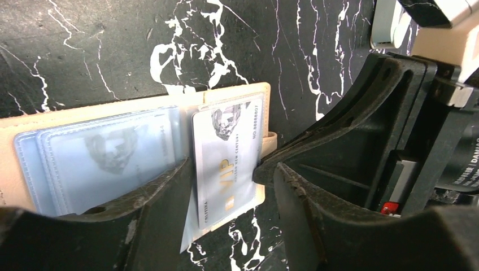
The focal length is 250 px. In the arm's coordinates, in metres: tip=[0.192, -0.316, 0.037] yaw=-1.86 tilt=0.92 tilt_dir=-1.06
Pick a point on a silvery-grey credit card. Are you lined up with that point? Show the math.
Silvery-grey credit card: at (226, 123)
Going straight down, the gripper lands at: (217, 161)
Error right in the image ≈ 0.006 m
Error up in the image ≈ 0.025 m
Image right, in the arm's axes = (cos(yaw), sin(yaw)) = (cos(-1.86), sin(-1.86)) = (-0.285, -0.958)
Image up, in the arm's axes = (-sin(yaw), cos(yaw)) = (0.958, -0.285)
Move = error right × image right + error up × image up = 0.006 × (-0.285, -0.958) + 0.025 × (0.958, -0.285) = (0.022, -0.013) m
Goal = tip + move = (0.192, -0.316) + (0.022, -0.013) = (0.214, -0.329) m
Length of the move = √(0.022² + (-0.013)²) = 0.026 m
Lined up (within 0.02 m)? 0.026 ≥ 0.02, so no
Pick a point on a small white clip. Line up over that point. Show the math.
Small white clip: at (391, 22)
Going straight down, the gripper lands at: (217, 161)
Error right in the image ≈ 0.232 m
Error up in the image ≈ 0.110 m
Image right, in the arm's axes = (cos(yaw), sin(yaw)) = (cos(-1.86), sin(-1.86)) = (-0.285, -0.958)
Image up, in the arm's axes = (-sin(yaw), cos(yaw)) = (0.958, -0.285)
Move = error right × image right + error up × image up = 0.232 × (-0.285, -0.958) + 0.110 × (0.958, -0.285) = (0.039, -0.254) m
Goal = tip + move = (0.192, -0.316) + (0.039, -0.254) = (0.231, -0.570) m
Length of the move = √(0.039² + (-0.254)²) = 0.257 m
Already lined up (within 0.02 m)? 0.257 ≥ 0.02, so no
